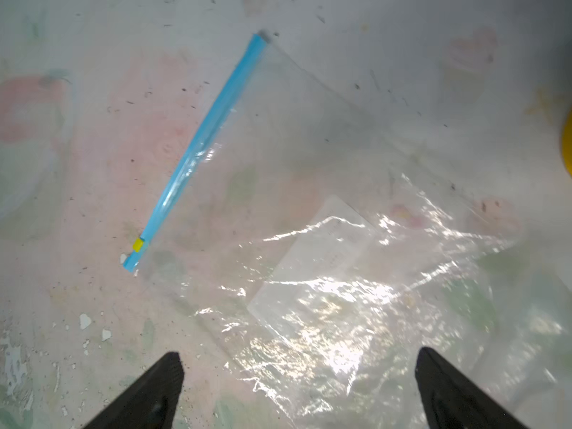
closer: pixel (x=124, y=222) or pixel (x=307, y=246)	pixel (x=307, y=246)
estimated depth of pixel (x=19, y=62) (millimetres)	326
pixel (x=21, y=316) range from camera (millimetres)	339
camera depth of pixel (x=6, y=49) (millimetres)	331
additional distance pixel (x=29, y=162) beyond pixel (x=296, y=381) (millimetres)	92
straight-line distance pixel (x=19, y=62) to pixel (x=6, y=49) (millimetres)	27
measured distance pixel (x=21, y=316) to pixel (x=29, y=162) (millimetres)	196
